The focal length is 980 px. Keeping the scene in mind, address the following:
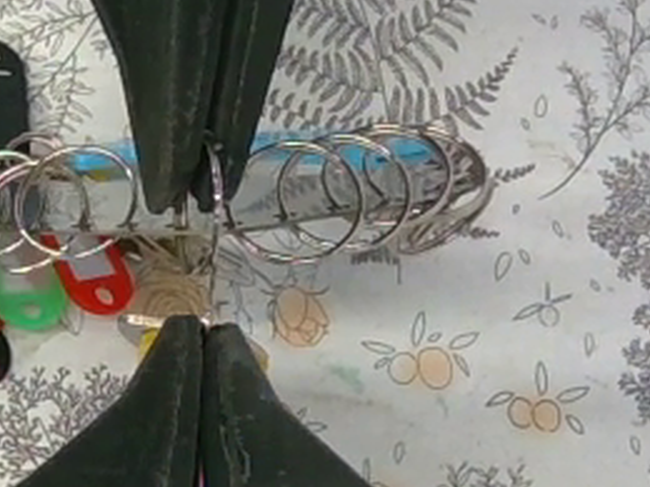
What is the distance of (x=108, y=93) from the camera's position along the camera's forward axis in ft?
1.012

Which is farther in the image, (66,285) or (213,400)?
(66,285)

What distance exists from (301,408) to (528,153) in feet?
0.377

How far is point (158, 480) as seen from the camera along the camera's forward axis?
0.280 feet

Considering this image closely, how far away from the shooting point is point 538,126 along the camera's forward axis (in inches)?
13.21

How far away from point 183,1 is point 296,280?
0.171m

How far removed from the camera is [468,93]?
334mm

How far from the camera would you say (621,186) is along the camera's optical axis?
33.4 centimetres

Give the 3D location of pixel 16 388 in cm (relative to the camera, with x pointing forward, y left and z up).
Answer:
(27.5, 8.9, -4.2)

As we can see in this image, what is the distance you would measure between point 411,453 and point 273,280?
65 mm

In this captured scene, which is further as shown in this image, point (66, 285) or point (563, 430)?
point (563, 430)

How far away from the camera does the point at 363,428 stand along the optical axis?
0.958 feet

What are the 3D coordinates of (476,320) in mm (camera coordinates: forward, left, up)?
(310, -46, -24)

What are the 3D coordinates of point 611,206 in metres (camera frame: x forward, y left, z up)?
(0.331, -0.092, 0.012)

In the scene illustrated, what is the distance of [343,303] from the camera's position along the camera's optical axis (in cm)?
30.3

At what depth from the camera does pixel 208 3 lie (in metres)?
0.139

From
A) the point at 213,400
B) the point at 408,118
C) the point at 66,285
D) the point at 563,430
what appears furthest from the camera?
the point at 408,118

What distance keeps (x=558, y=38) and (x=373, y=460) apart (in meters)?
0.160

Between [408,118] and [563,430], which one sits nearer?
[563,430]

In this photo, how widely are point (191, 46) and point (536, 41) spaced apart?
0.228m

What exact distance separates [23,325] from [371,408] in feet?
0.345

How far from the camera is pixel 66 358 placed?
0.280 m

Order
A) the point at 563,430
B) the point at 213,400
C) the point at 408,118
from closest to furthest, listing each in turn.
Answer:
the point at 213,400, the point at 563,430, the point at 408,118
